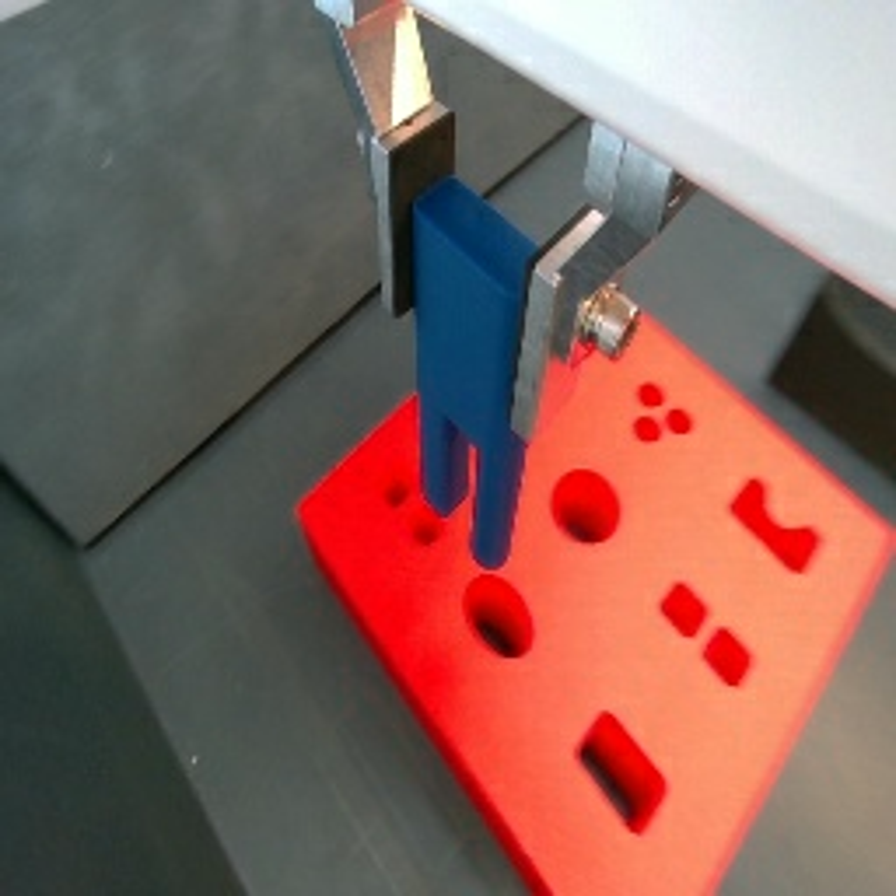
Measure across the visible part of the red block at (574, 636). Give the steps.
Physical size ~ 24.4 cm
Opposite edges: (432, 731), (825, 469)
Size in the image = sqrt((825 - 432)**2 + (731 - 469)**2) = 472 px
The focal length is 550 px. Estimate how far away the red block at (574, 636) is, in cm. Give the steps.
Depth = focal length * physical size / size in the image = 550 * 24.4 / 472 = 28.4 cm
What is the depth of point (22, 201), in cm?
31.1
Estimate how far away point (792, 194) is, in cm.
6.5
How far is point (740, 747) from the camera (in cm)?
24.5
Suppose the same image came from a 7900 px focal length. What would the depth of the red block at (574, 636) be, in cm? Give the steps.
Depth = focal length * physical size / size in the image = 7900 * 24.4 / 472 = 408.4 cm
